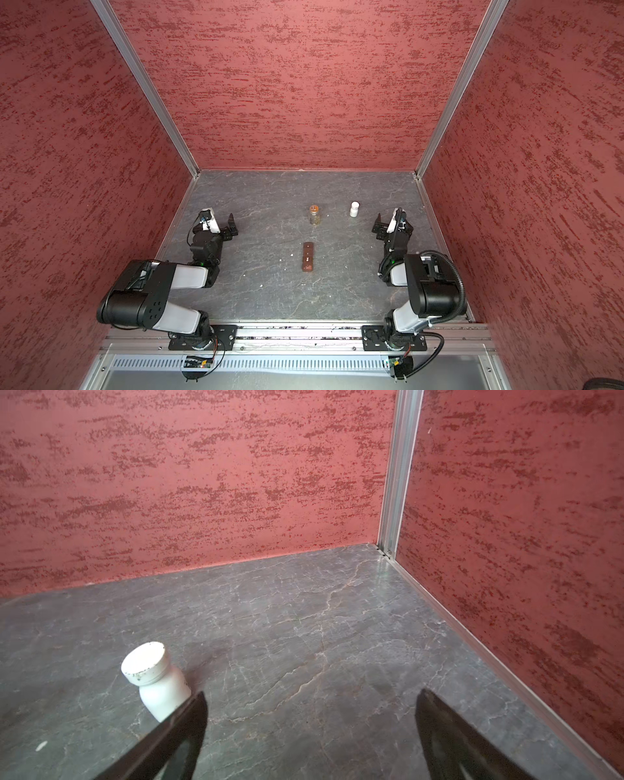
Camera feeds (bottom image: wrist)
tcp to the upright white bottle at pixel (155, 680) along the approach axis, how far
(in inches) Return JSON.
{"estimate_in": 2.6}
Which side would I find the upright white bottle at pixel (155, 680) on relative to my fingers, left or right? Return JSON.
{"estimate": "left"}
